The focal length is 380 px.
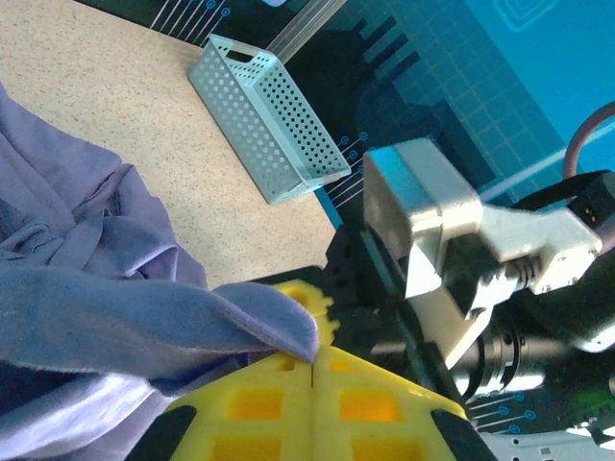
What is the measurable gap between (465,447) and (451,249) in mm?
67

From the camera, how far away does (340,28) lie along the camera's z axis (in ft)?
2.509

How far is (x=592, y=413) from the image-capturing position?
189 millimetres

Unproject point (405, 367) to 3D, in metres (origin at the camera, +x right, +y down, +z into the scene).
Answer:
(0.038, 0.053, 0.143)

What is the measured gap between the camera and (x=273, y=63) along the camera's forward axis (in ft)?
2.493

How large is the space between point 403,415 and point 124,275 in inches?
12.27

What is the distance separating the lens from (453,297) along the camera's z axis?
4.97 inches

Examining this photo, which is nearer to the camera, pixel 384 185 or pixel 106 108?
pixel 384 185

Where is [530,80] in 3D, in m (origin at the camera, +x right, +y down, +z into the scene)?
(0.366, -0.245, 0.606)

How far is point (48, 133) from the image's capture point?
371 millimetres

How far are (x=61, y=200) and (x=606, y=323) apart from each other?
40.1cm

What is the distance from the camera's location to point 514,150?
24.85 inches

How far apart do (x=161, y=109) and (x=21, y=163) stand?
24.8 centimetres

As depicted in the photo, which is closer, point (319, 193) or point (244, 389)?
point (244, 389)

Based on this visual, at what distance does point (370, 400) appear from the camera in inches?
2.80

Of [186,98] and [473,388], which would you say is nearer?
[473,388]

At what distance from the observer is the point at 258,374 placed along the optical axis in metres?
0.075

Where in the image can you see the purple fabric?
[116, 307]
